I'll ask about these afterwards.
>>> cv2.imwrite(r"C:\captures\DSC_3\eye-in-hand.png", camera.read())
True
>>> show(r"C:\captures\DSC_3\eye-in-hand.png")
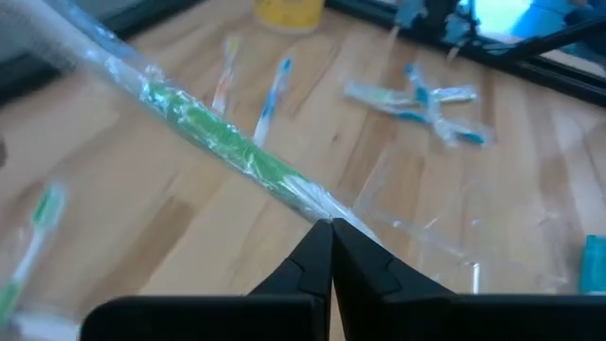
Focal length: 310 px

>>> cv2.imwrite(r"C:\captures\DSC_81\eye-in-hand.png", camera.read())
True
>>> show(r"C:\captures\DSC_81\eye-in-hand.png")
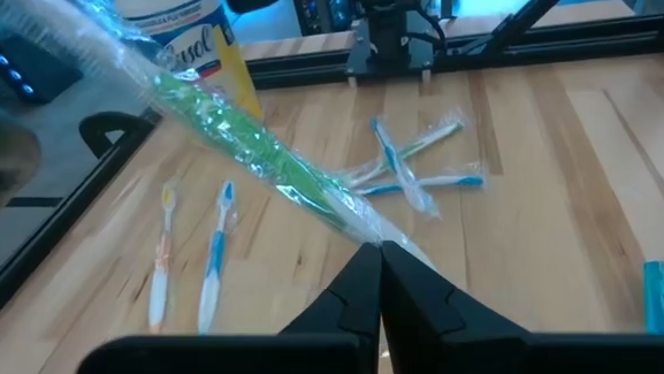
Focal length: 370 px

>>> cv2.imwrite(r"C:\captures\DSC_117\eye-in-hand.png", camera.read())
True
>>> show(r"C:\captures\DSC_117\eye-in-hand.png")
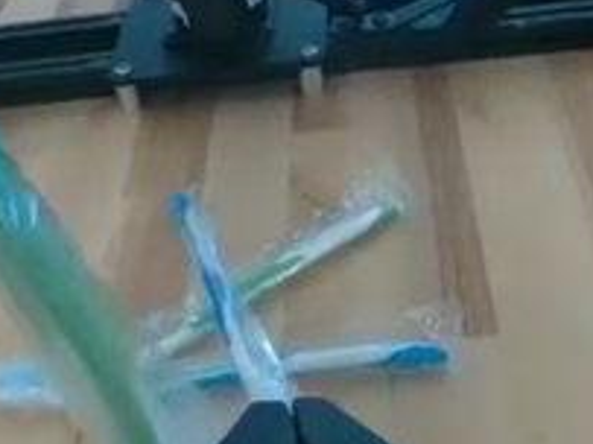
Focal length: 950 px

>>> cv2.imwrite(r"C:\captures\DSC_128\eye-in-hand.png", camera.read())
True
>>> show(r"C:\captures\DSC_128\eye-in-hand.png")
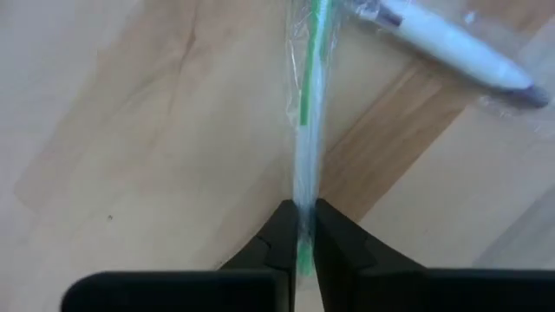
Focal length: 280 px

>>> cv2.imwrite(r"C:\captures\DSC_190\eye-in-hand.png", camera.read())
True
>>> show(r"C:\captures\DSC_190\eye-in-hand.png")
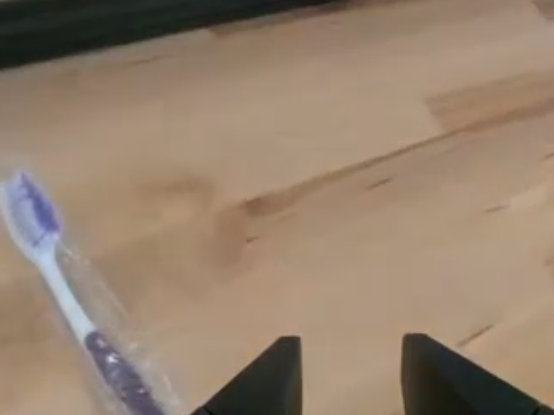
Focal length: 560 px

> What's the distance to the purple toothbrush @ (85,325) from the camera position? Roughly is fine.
Roughly 20 centimetres.
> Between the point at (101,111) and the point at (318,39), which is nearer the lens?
The point at (101,111).
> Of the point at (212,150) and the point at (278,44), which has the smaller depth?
The point at (212,150).
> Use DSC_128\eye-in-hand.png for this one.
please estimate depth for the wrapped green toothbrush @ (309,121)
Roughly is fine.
Roughly 11 centimetres.
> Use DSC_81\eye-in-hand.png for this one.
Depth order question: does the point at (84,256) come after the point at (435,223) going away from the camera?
Yes.
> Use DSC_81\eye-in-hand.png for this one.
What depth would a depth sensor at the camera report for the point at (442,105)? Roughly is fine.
Roughly 47 centimetres.
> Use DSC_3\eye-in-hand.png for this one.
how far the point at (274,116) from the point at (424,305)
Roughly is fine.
Roughly 32 centimetres.
